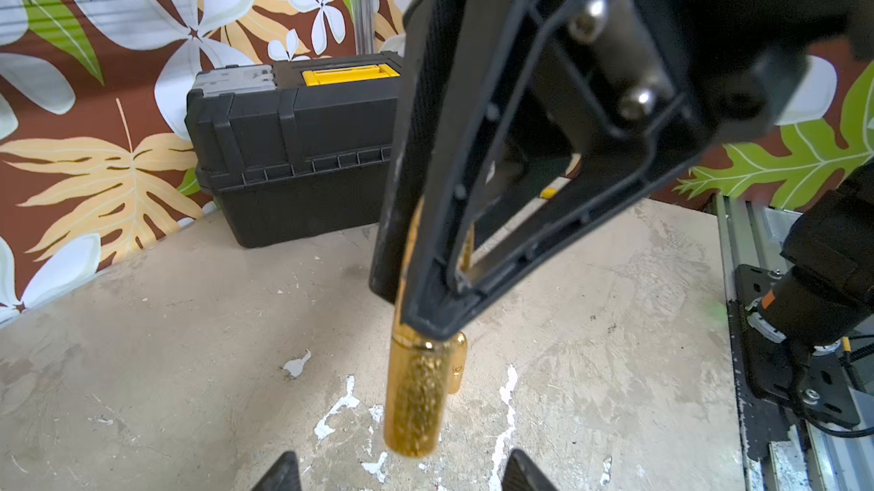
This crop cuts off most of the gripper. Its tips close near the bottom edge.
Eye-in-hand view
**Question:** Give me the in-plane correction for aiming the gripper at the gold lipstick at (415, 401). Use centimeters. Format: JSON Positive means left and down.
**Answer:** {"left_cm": -0.2, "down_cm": -2.0}

